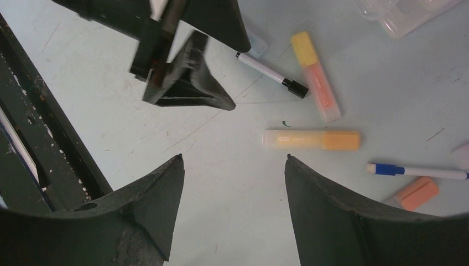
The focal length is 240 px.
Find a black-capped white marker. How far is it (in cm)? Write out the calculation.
Location: (297, 88)
Endpoints: (237, 54), (306, 94)
Size in the image = √((306 − 237)² + (94 − 54)²) = 80 px
Real size ≈ 10.3 cm
Distance from the camera = focal length × real size / size in the image = 240 × 10.3 / 80 = 30.9 cm
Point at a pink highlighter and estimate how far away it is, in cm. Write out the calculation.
Location: (302, 44)
Endpoints: (297, 34), (333, 120)
Size in the image = √((333 − 297)² + (120 − 34)²) = 93 px
Real size ≈ 11.5 cm
Distance from the camera = focal length × real size / size in the image = 240 × 11.5 / 93 = 29.7 cm
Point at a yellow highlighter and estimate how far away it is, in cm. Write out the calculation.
Location: (318, 139)
Endpoints: (262, 138), (360, 141)
Size in the image = √((360 − 262)² + (141 − 138)²) = 98 px
Real size ≈ 11.5 cm
Distance from the camera = focal length × real size / size in the image = 240 × 11.5 / 98 = 28.2 cm
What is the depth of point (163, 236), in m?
0.106
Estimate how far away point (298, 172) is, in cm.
11.5
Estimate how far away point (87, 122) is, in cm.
34.8
